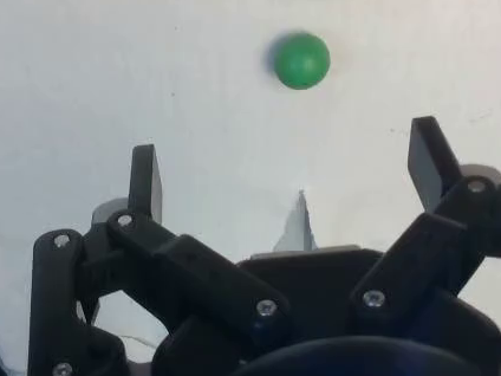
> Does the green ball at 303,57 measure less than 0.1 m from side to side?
yes
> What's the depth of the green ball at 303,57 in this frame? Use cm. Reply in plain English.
The distance between the lens and the green ball at 303,57 is 55.6 cm.
